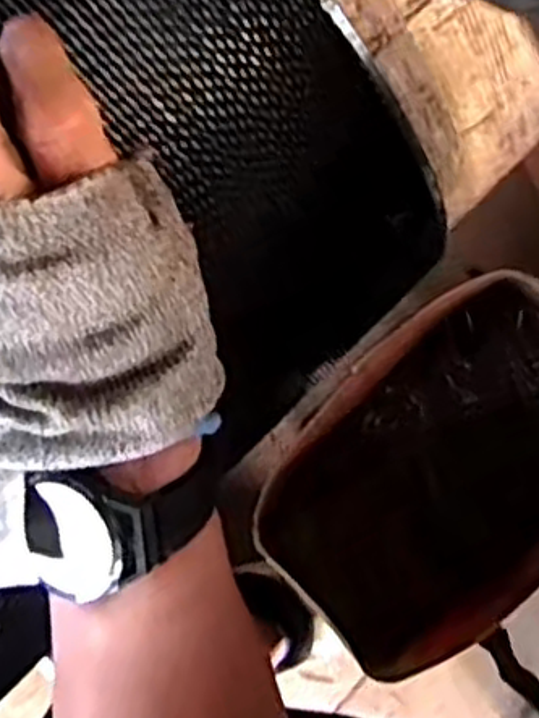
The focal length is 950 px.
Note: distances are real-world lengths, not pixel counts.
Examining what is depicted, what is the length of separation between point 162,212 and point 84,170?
0.039 m

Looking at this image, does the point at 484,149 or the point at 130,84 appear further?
the point at 484,149

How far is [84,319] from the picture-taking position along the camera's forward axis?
11.05 inches

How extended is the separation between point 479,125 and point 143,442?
0.236m

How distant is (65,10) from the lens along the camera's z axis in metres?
0.312

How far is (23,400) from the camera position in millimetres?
307

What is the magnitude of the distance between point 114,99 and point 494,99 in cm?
19.5

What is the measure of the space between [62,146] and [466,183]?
275 millimetres

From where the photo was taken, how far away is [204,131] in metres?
0.352

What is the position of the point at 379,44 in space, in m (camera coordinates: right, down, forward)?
(0.044, -0.127, 0.370)

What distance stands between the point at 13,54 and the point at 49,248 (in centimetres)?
5.7

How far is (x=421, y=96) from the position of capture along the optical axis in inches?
15.70

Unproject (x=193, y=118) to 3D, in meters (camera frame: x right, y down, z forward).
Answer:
(-0.029, -0.090, 0.348)

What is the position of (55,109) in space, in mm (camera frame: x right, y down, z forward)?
(-60, -70, 263)

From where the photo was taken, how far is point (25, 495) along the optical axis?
1.088 feet

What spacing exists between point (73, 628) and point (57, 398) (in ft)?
0.295

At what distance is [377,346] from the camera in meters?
0.499

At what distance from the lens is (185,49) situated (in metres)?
0.336

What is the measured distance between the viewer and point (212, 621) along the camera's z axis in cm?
36.3
